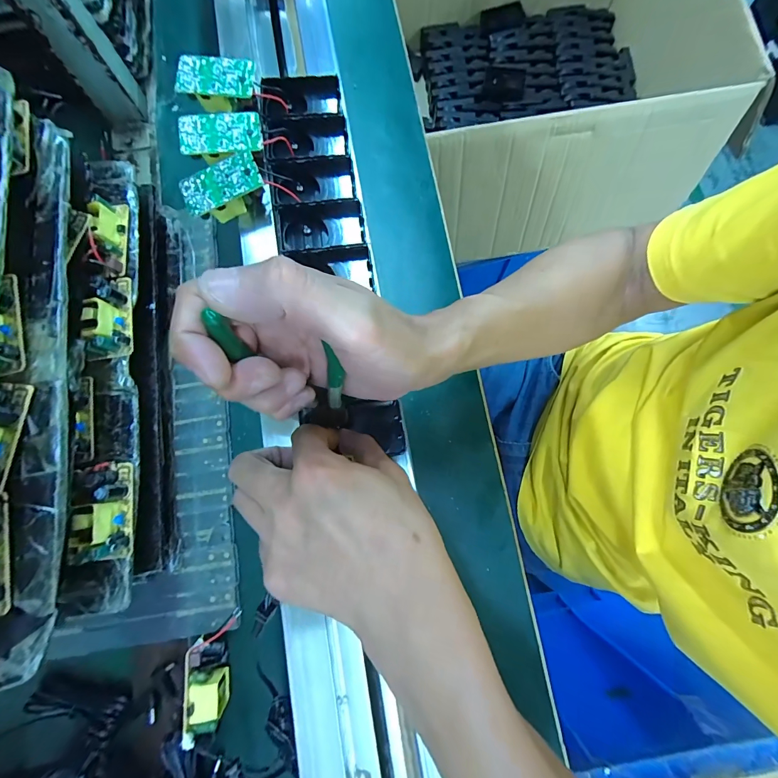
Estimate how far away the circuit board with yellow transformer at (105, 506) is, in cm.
24.5
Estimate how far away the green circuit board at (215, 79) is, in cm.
30.6
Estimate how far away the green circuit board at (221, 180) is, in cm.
29.4
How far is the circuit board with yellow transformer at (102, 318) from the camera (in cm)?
27.0
